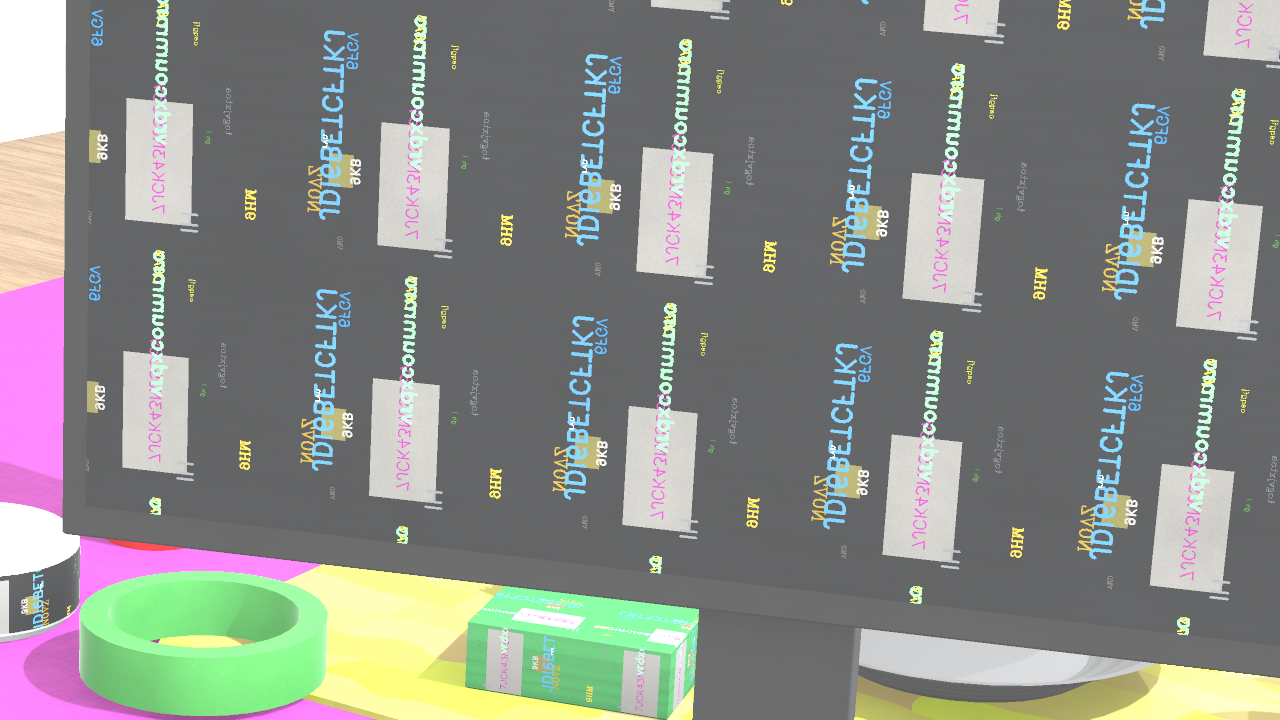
Prompt: Depth of the box at pixel column 583, row 651 from the viewer, in m? Answer in JSON.
Response: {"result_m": 1.3}

Prompt: Which is at a greater distance from the camera, the spot at column 31, row 175 or the spot at column 305, row 2? Answer in JSON.
Response: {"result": "spot at column 31, row 175"}

Prompt: checking depth order, the spot at column 496, row 567 or the spot at column 975, row 652 nearer the camera? Answer in JSON.
Response: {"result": "spot at column 496, row 567"}

Prompt: How far away from the viewer does the spot at column 200, row 542 sit, in m? Answer in JSON.
Response: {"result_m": 1.2}

Prompt: Report the depth value at the spot at column 374, row 73. Measure in m. Answer in JSON.
Response: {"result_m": 1.2}

